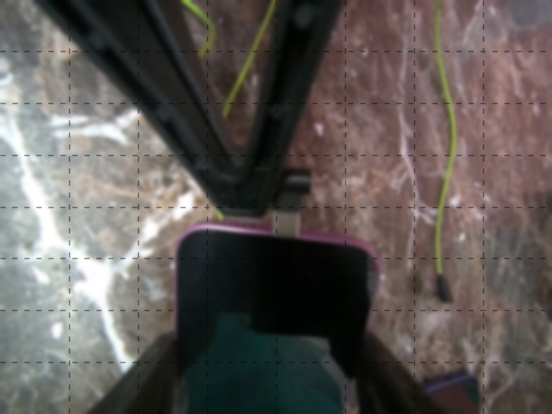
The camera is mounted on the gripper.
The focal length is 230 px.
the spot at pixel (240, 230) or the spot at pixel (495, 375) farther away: The spot at pixel (495, 375).
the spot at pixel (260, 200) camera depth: 6.4 cm.
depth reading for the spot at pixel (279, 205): 6.8 cm.
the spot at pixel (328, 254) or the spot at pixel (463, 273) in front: The spot at pixel (328, 254).
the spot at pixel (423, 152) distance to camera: 19.9 cm.
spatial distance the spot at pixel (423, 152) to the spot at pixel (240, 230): 18.8 cm.
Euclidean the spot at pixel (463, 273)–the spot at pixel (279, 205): 22.8 cm.
